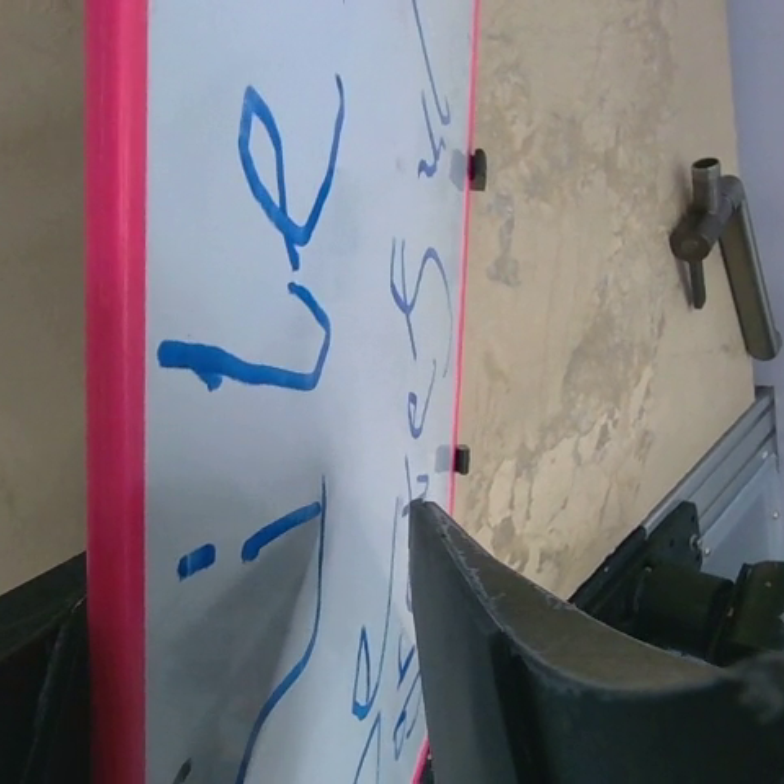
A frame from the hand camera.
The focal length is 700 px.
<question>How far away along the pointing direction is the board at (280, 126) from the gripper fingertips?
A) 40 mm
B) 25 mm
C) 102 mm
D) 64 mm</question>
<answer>B) 25 mm</answer>
